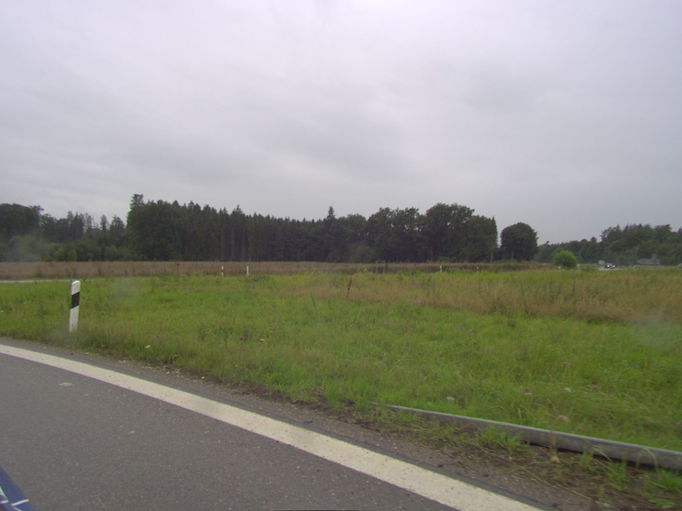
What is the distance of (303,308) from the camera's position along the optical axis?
10.7 metres

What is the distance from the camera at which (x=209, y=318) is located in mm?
9739

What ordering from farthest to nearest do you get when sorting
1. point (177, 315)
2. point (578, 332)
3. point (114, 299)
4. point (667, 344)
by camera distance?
point (114, 299) → point (177, 315) → point (578, 332) → point (667, 344)

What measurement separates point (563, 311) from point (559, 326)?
6.26 feet

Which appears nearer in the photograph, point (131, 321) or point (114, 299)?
point (131, 321)

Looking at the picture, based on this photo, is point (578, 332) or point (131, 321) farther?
point (131, 321)

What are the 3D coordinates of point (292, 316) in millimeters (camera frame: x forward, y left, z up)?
(9284, 1080, -1308)

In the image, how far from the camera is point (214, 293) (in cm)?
1486

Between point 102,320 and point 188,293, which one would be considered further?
point 188,293

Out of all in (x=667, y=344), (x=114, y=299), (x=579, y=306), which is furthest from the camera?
(x=114, y=299)

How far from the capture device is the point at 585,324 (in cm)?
886

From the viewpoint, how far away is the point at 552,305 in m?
10.2

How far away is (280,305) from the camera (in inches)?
443

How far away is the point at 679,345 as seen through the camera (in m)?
6.28

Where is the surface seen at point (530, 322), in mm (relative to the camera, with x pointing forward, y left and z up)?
(8755, -3816, -1305)

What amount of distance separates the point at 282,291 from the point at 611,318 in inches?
350

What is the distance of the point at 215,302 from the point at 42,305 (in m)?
5.65

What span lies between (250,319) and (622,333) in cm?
730

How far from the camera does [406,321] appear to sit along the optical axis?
8771mm

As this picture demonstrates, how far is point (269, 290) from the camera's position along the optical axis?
1508 centimetres

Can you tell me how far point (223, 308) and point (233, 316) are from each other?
5.07 ft

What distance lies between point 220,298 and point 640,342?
1005cm

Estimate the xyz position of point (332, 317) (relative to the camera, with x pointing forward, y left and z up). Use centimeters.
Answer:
(950, 20, -134)
